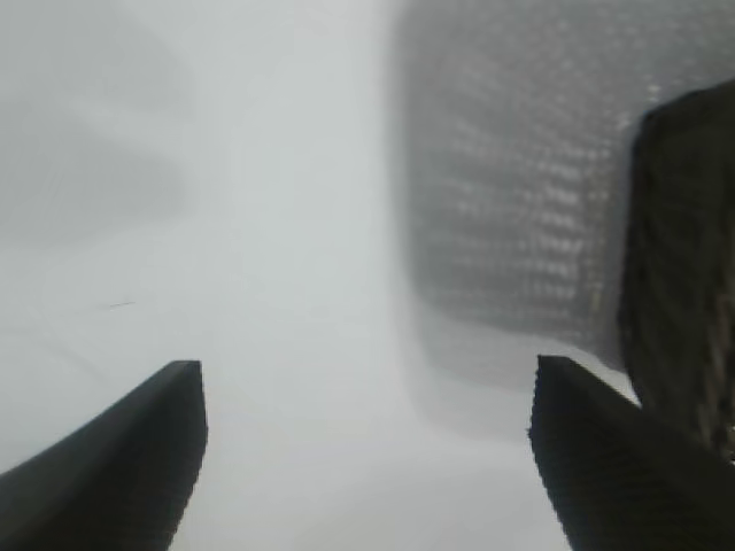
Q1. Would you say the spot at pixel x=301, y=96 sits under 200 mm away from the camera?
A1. No.

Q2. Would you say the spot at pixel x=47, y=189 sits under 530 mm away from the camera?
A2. Yes.

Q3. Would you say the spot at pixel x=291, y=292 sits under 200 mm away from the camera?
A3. No.

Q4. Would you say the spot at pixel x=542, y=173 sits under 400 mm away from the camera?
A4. Yes.

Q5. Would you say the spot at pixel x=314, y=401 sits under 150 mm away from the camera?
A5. No.

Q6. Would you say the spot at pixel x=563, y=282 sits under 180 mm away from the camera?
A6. No.

